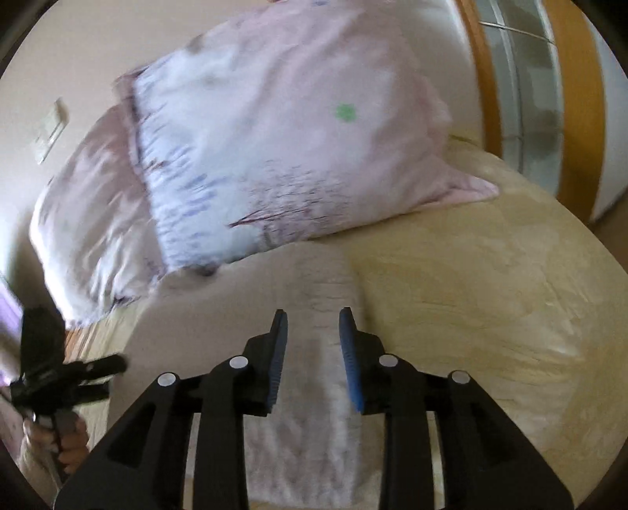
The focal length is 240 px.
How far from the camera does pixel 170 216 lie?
0.916 ft

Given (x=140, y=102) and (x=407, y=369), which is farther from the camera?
(x=140, y=102)

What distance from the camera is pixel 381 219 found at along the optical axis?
0.26 m

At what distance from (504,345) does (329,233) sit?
21.1 centimetres

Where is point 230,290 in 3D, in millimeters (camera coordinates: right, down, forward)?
(-83, 35, 226)

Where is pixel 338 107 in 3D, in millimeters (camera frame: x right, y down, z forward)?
(24, -149, 210)

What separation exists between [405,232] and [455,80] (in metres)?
0.40

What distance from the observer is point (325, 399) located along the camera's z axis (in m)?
0.14

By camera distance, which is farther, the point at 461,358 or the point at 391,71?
the point at 391,71

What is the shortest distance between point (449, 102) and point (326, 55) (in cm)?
32.1

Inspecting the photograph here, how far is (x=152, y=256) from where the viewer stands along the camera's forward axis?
1.080 feet

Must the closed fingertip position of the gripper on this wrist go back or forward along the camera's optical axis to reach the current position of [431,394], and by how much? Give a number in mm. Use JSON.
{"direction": "back", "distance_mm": 65}

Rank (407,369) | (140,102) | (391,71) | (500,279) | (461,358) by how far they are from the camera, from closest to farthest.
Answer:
(407,369)
(461,358)
(500,279)
(391,71)
(140,102)

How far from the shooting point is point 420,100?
231mm

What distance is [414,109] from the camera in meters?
0.23

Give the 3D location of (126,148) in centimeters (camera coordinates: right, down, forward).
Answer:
(-31.4, -18.0, 28.1)

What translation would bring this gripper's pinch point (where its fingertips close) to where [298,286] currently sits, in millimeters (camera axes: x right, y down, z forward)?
(-16, -8, 86)

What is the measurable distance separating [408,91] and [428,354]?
10.70 inches

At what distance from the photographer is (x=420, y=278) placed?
19.8cm

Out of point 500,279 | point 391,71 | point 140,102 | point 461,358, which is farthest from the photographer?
point 140,102

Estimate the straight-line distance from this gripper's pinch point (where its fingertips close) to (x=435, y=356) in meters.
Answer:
0.09

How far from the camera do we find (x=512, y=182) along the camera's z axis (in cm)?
23.9

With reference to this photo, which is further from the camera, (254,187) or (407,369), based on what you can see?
(254,187)

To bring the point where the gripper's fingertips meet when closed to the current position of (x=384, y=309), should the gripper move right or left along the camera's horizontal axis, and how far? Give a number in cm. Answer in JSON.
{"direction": "right", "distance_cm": 5.6}

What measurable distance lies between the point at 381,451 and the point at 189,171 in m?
0.33

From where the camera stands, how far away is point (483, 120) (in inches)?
14.98

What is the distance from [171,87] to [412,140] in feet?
1.11
